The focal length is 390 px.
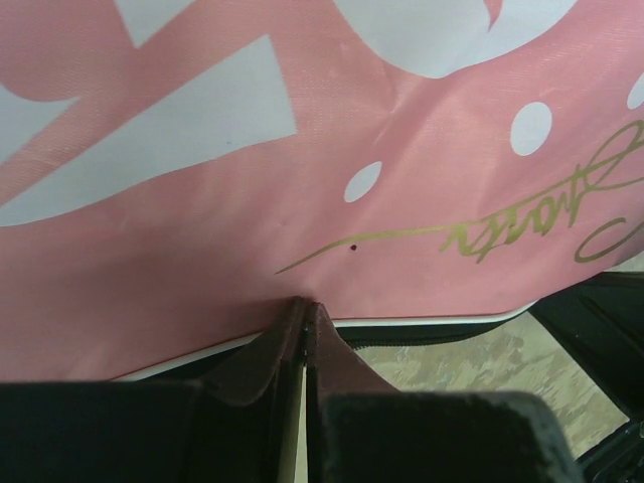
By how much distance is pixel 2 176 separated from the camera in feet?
0.278

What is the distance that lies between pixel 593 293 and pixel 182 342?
183 mm

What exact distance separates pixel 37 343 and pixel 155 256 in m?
0.041

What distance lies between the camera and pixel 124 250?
0.339 ft

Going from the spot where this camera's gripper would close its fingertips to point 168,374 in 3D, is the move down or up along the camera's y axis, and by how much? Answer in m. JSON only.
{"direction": "down", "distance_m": 0.020}

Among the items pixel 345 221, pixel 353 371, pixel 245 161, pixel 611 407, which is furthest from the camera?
pixel 611 407

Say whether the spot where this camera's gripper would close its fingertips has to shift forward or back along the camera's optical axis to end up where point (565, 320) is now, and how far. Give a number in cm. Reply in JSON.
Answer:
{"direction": "forward", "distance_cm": 4.6}

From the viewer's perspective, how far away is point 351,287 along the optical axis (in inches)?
5.78

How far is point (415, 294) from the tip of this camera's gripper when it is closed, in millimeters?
45

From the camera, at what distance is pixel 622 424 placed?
41.3cm

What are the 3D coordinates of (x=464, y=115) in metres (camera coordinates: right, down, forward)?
(0.043, -0.041, 0.124)

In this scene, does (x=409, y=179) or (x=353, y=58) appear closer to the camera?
(x=353, y=58)

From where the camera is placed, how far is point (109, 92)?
3.32 inches

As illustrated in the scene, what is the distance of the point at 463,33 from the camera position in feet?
0.350

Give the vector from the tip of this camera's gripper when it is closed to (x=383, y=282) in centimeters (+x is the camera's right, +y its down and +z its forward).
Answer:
(2.9, -1.0, 0.3)

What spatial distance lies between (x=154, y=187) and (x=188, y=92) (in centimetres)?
2.5

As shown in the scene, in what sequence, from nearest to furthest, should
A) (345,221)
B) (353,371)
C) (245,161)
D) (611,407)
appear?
(353,371), (245,161), (345,221), (611,407)

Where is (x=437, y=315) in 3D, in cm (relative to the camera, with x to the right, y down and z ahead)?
(4.7, 3.1, 17.0)

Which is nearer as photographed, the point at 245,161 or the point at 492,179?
the point at 245,161

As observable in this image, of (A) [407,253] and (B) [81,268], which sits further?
(A) [407,253]

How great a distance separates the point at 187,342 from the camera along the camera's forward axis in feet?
0.424

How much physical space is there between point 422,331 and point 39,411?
0.515ft

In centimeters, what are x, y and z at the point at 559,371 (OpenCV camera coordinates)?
(17.5, 9.6, 29.4)

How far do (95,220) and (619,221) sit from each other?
0.709 ft

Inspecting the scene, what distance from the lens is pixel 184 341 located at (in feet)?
0.422

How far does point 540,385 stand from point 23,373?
30.8cm

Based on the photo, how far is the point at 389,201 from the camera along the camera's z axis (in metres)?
0.131
